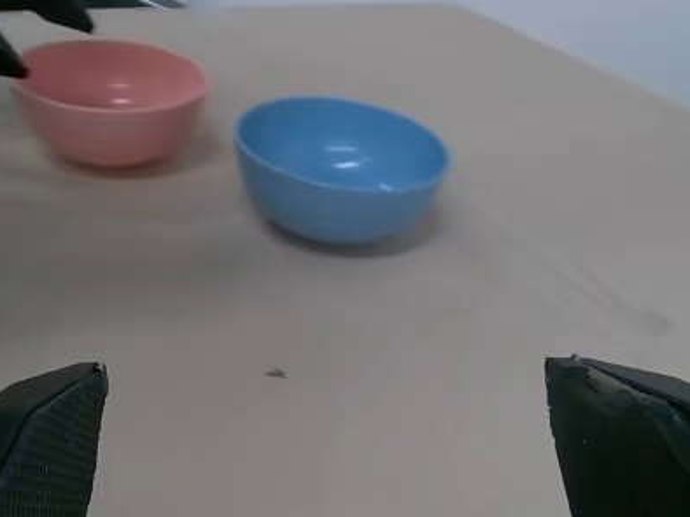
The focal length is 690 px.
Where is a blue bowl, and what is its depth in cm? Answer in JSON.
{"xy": [342, 165], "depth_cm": 45.0}
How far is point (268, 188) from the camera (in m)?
0.374
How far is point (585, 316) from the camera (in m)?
0.379
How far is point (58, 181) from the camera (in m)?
0.427
